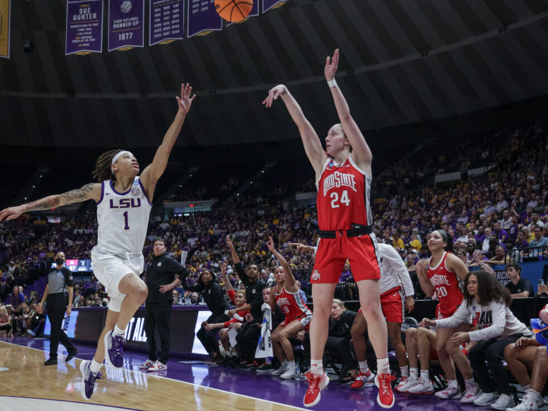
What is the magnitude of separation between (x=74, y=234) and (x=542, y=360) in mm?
27867

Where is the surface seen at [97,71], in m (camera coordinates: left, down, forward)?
(8.20, -6.19, 26.46)

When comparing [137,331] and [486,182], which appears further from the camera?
[486,182]

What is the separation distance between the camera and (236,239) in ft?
86.2

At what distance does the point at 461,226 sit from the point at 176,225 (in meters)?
18.7

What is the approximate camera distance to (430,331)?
671cm

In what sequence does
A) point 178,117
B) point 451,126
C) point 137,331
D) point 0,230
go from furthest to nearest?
1. point 0,230
2. point 451,126
3. point 137,331
4. point 178,117

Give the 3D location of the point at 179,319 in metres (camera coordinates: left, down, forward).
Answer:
(1.88, 2.25, 11.34)

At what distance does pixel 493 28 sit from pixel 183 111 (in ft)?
58.8

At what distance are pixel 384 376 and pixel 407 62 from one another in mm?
20221

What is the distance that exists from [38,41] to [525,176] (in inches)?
795

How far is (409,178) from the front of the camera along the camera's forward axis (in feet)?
81.8

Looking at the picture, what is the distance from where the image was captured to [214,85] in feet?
87.3

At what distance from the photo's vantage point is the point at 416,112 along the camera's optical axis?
81.9 ft

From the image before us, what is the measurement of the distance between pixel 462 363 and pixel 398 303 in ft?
3.17

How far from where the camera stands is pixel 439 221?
16.3 m

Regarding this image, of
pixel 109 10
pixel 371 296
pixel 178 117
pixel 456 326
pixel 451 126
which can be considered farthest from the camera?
pixel 451 126

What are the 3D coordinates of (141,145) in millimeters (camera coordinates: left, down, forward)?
(6952, -3159, 29919)

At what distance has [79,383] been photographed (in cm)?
763

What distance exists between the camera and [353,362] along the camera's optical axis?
7592 mm

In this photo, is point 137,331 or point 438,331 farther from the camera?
point 137,331

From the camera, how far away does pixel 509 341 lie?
19.4 ft

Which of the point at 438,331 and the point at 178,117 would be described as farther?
the point at 438,331
